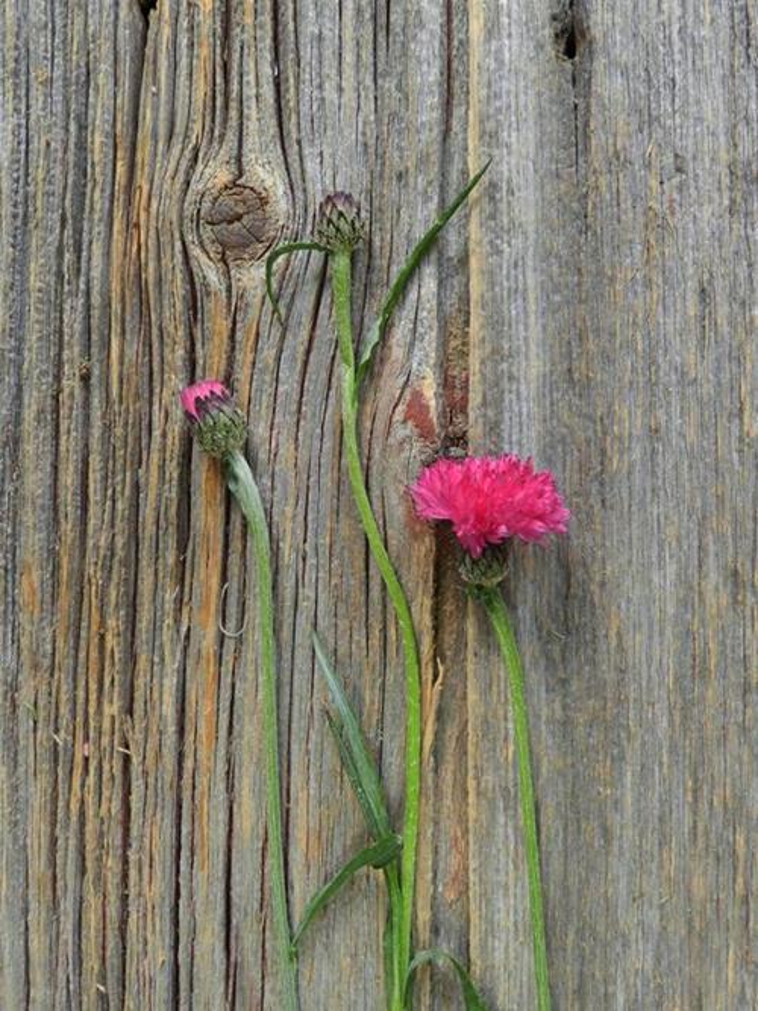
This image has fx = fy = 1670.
Question: Estimate the actual length of the green leaf @ (407, 276). Use inches. Reply in plain English.
Answer: It comes to about 2.5 inches.

Question: What size is the flower bud @ (214, 417) along its longest edge, in inches? Reply in plain English.
Answer: That's around 0.8 inches.

Question: Give me a length estimate for the pink flower bloom @ (490, 500). Use inches. Reply in plain English.
Answer: 1.4 inches end to end.

Question: I need the width of the wood knot @ (240, 222). Use inches. Reply in plain English.
Answer: Best guess: 0.8 inches.

